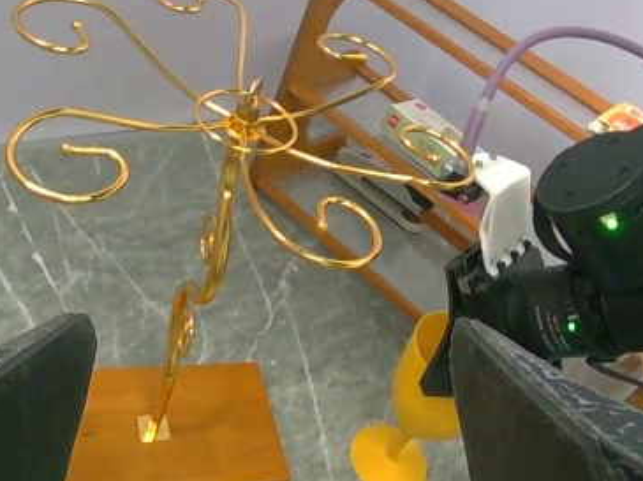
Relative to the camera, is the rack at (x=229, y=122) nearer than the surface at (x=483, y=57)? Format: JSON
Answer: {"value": true}
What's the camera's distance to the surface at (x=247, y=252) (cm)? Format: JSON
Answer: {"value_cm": 77.1}
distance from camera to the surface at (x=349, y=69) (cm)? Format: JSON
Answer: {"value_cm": 82.7}
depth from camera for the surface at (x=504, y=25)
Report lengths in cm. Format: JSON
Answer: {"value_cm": 98.3}
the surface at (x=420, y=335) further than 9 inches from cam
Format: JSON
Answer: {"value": true}
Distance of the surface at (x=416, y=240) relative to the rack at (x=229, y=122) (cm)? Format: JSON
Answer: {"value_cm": 56.3}
